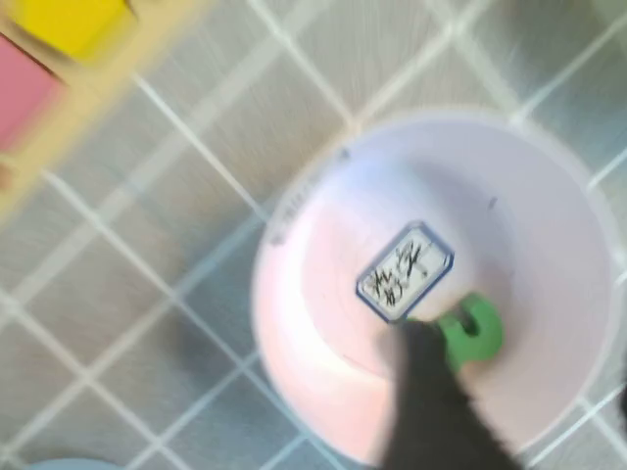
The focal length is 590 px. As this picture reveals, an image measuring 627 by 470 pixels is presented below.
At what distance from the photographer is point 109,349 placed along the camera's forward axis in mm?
243

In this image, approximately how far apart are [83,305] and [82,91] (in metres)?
0.084

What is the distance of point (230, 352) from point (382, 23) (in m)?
0.140

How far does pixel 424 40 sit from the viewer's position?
222 millimetres

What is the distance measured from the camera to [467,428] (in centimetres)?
7.4

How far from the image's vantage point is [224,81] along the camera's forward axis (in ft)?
0.752

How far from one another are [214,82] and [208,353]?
10.8 centimetres

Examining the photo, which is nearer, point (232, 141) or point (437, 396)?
point (437, 396)

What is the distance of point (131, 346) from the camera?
0.794ft

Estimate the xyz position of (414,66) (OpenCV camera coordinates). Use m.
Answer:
(0.037, -0.066, 0.224)

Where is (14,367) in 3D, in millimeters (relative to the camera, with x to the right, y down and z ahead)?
(-122, 51, 243)

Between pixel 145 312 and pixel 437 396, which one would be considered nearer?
pixel 437 396

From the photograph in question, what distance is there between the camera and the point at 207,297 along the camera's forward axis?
0.239m

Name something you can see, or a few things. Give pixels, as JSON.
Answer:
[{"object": "numeral", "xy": [471, 329]}, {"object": "bowl", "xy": [323, 244]}]

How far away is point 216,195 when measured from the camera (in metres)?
0.236

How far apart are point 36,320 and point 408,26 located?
0.185 m

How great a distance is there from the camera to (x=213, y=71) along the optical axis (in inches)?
9.02
